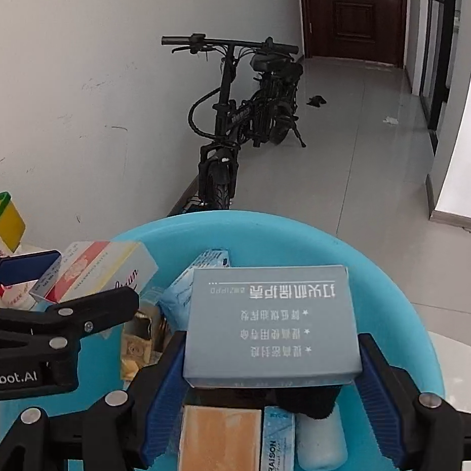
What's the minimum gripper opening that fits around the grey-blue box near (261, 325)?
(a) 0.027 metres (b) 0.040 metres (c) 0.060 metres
(c) 0.060 metres
